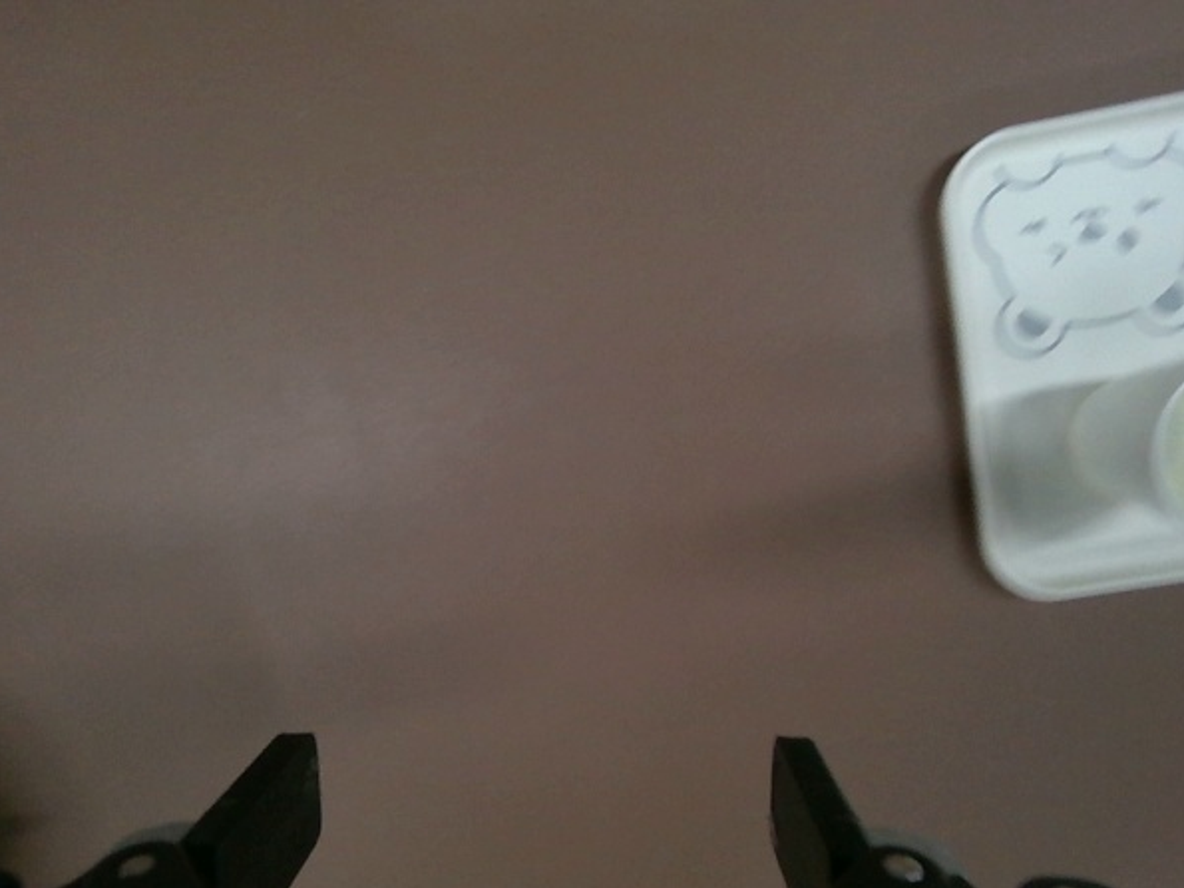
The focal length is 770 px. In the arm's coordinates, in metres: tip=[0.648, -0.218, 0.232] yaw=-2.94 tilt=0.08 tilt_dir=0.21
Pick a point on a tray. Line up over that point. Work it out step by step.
Tray: pixel (1079, 220)
Where the gripper would land: (612, 565)
Gap right in the picture ≈ 0.223 m
Gap up in the picture ≈ 0.166 m
Picture right, in the arm's axes = (cos(yaw), sin(yaw)) = (cos(-2.94), sin(-2.94)) = (-0.980, -0.200)
Picture up, in the arm's axes = (-sin(yaw), cos(yaw)) = (0.200, -0.980)
Move = gap right · picture right + gap up · picture up = 0.223 · (-0.980, -0.200) + 0.166 · (0.200, -0.980) = (-0.185, -0.207) m
Target = tip + move = (0.648, -0.218) + (-0.185, -0.207) = (0.463, -0.425) m
Distance to move = √((-0.185)² + (-0.207)²) = 0.278 m
Lined up before moving (within 0.02 m)? 0.278 ≥ 0.02, so no
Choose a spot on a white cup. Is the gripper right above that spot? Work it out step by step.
White cup: pixel (1147, 452)
Where the gripper would land: (612, 565)
Gap right in the picture ≈ 0.229 m
Gap up in the picture ≈ 0.058 m
Picture right, in the arm's axes = (cos(yaw), sin(yaw)) = (cos(-2.94), sin(-2.94)) = (-0.980, -0.200)
Picture up, in the arm's axes = (-sin(yaw), cos(yaw)) = (0.200, -0.980)
Move = gap right · picture right + gap up · picture up = 0.229 · (-0.980, -0.200) + 0.058 · (0.200, -0.980) = (-0.213, -0.103) m
Target = tip + move = (0.648, -0.218) + (-0.213, -0.103) = (0.435, -0.321) m
Distance to move = √((-0.213)² + (-0.103)²) = 0.237 m
Lined up (within 0.02 m)? 0.237 ≥ 0.02, so no
